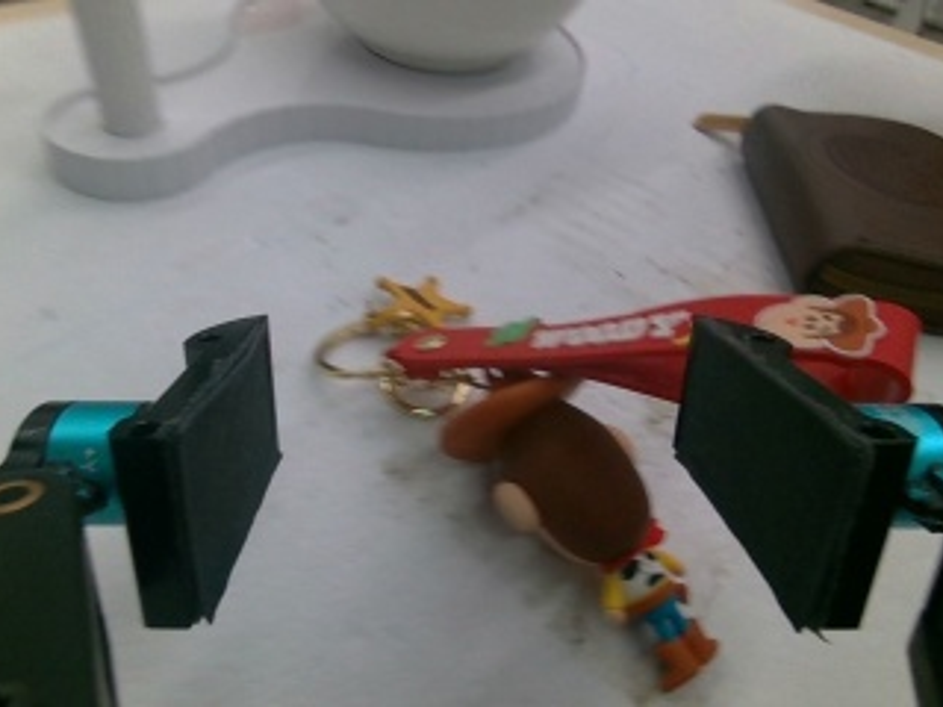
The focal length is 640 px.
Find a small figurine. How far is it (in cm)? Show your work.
Location: (567, 493)
Endpoints: (490, 391), (714, 646)
Apparent size = √((714 - 490)² + (646 - 391)²) = 339 px
Actual size ≈ 7.0 cm
Depth = focal length · actual size / apparent size = 640 · 7.0 / 339 = 13.2 cm
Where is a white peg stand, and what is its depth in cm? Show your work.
Location: (313, 89)
Endpoints: (60, 100), (576, 100)
Apparent size = 576 - 60 = 516 px
Actual size ≈ 21.2 cm
Depth = focal length · actual size / apparent size = 640 · 21.2 / 516 = 26.3 cm
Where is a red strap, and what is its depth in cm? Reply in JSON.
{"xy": [853, 334], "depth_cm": 13.2}
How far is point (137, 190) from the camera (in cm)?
21.5
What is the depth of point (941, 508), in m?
0.07
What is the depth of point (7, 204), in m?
0.21
